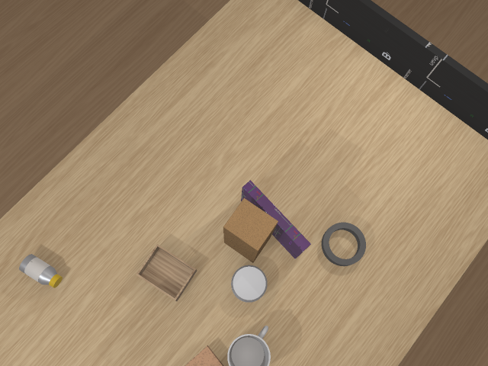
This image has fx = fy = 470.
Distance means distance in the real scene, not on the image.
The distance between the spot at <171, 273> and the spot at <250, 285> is 0.19 meters.
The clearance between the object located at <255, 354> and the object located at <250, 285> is 0.06 meters.
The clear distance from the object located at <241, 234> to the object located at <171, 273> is 0.09 meters.
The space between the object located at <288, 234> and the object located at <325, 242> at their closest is 0.05 meters.
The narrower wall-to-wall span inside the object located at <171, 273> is 0.08 meters.
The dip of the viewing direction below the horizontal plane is 73°.
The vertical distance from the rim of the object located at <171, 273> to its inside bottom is 0.03 meters.
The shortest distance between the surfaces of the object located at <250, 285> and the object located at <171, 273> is 0.09 meters.
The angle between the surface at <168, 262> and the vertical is 90°.
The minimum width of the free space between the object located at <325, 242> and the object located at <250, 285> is 0.16 meters.
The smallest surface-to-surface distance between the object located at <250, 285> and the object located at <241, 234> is 0.01 meters.
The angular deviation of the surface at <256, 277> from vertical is 90°.
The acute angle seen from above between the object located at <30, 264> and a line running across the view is 30°.
